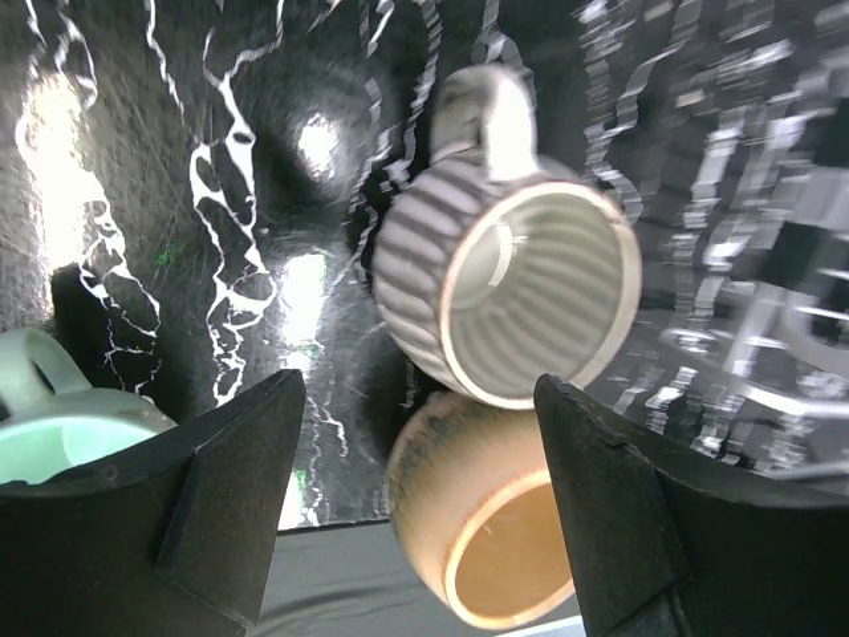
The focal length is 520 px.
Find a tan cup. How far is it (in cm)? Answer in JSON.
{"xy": [472, 507], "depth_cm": 20.4}
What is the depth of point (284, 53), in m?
0.20
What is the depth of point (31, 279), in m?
0.19
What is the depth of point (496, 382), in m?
0.21
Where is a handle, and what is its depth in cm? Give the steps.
Location: (484, 98)
Edges: (485, 65), (485, 166)
Size in pixels = 166 − 65 = 101 px
Real size ≈ 3.2 cm
Depth = focal length × real size ÷ size in pixels = 520 × 3.2 ÷ 101 = 16.5 cm
